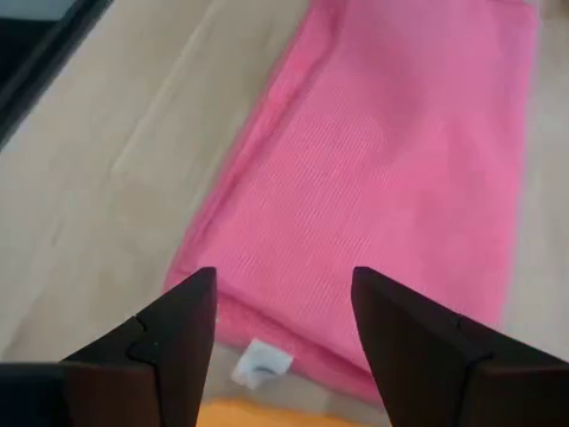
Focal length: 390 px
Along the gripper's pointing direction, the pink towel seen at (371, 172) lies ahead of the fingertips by 114 millimeters.
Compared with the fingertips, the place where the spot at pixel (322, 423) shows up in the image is lower.
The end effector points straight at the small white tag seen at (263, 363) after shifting 7 millimeters to the left and 66 millimeters down.
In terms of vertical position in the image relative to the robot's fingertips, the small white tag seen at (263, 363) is further down.
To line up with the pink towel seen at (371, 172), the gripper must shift right.
